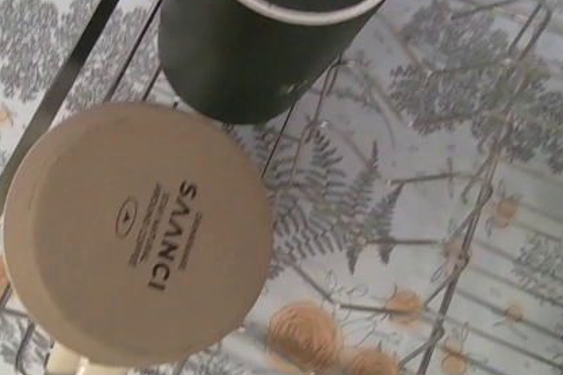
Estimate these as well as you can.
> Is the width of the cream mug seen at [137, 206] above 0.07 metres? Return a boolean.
true
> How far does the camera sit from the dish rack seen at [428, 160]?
0.33 metres
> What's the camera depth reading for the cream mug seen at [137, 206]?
0.19 metres
